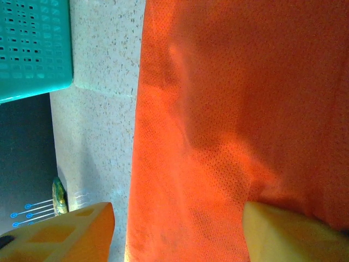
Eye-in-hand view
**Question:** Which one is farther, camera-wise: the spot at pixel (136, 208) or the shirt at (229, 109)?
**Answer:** Comparing the shirt at (229, 109) and the spot at pixel (136, 208), the more distant object is the spot at pixel (136, 208).

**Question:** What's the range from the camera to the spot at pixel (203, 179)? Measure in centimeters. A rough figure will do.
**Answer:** The distance from the camera to the spot at pixel (203, 179) is 12 centimeters.

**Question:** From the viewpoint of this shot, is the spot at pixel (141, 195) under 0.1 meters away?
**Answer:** nope

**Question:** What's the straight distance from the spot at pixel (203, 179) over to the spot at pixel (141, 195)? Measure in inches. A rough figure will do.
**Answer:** From the spot at pixel (203, 179) to the spot at pixel (141, 195) it is 3 inches.

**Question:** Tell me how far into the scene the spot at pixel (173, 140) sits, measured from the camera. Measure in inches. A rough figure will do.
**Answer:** Seen from the camera, the spot at pixel (173, 140) lies at a depth of 5 inches.

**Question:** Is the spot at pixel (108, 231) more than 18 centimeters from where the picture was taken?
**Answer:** nope

